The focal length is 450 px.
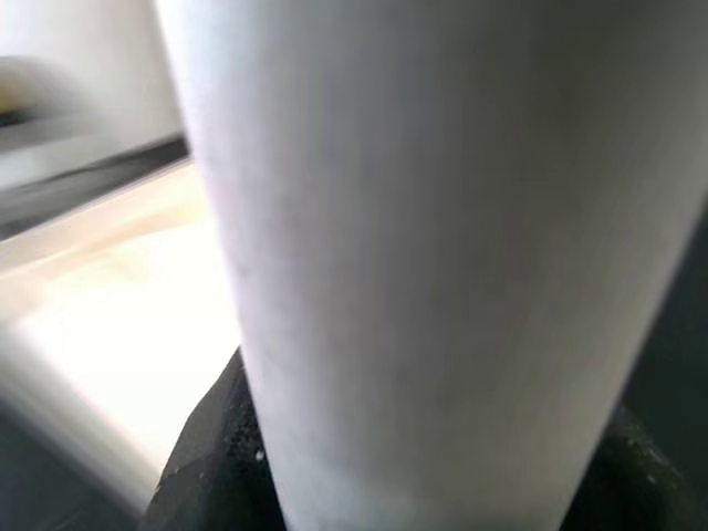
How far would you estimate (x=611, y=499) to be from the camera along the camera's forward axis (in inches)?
2.42

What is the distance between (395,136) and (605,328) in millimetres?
33

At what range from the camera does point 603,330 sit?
0.05m

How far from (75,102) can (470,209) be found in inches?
39.66

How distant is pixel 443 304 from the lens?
4.7cm

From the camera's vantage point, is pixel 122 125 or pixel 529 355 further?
pixel 122 125

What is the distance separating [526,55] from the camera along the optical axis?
0.122 ft

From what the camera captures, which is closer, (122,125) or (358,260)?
(358,260)

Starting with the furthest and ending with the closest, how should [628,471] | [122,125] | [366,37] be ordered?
1. [122,125]
2. [628,471]
3. [366,37]

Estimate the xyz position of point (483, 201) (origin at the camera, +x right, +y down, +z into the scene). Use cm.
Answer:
(1.2, -0.6, 4.2)

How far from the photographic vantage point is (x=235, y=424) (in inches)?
2.46

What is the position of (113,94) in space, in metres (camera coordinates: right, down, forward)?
(-0.460, -0.320, 0.852)

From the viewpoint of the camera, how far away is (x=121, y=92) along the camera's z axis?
33.62 inches

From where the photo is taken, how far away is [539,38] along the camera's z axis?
0.119ft

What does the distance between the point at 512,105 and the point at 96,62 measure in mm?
1035

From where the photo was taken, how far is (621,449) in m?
0.06

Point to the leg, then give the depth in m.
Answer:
(444, 222), 0.043 m

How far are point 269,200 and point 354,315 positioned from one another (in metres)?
0.01
